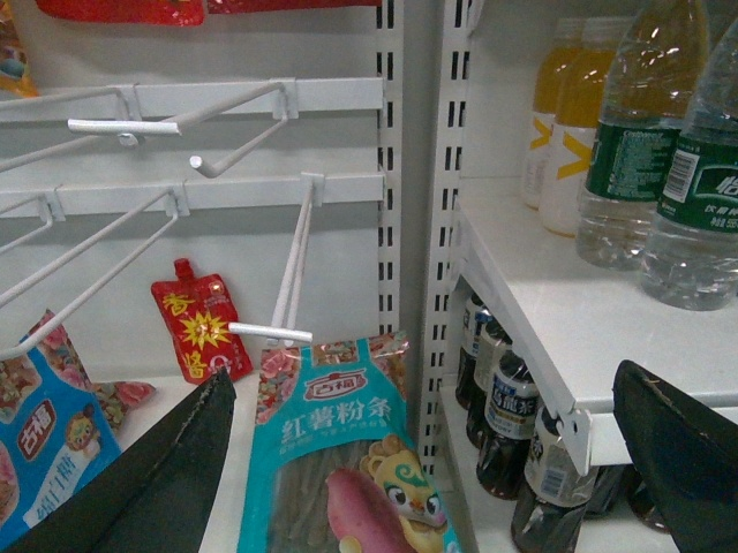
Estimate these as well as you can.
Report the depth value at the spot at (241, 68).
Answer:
About 45.2 cm.
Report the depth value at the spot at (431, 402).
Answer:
About 71.2 cm.
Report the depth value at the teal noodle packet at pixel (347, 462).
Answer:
About 44.8 cm.
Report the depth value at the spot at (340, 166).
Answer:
About 52.2 cm.
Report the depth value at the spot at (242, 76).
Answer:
About 45.6 cm.
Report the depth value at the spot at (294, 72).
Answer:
About 46.3 cm.
